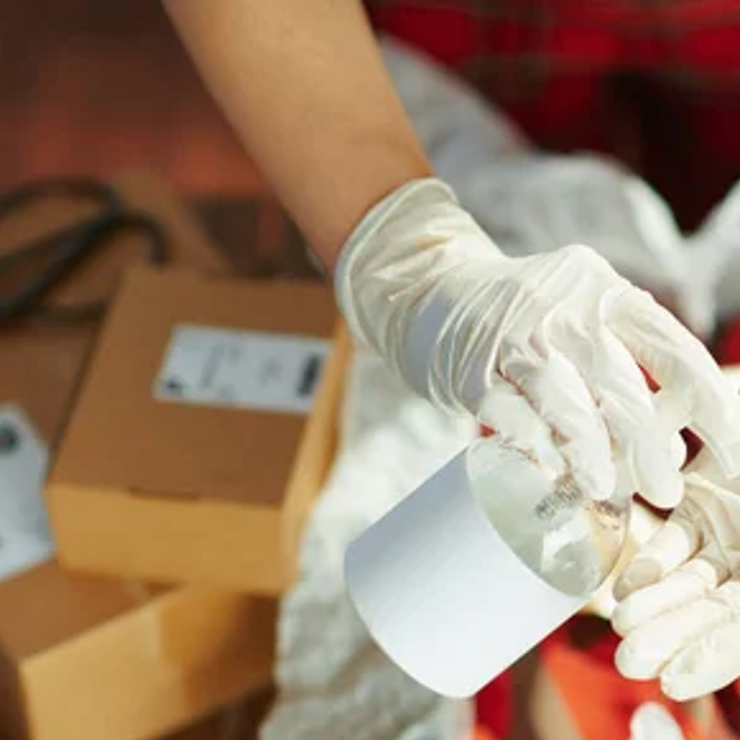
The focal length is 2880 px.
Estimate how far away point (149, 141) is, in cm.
176.4
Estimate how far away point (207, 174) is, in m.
1.745
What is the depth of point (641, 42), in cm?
160.0
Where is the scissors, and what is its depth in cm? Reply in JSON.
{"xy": [24, 266], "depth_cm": 149.8}
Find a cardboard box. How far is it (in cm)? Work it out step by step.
Location: (200, 432)
Endpoints: (128, 575), (276, 281)
Size in pixels = √((276 − 128)² + (575 − 281)²) = 329 px
Real size ≈ 15.7 cm
Depth = focal length × real size ÷ size in pixels = 2880 × 15.7 ÷ 329 = 137.4 cm
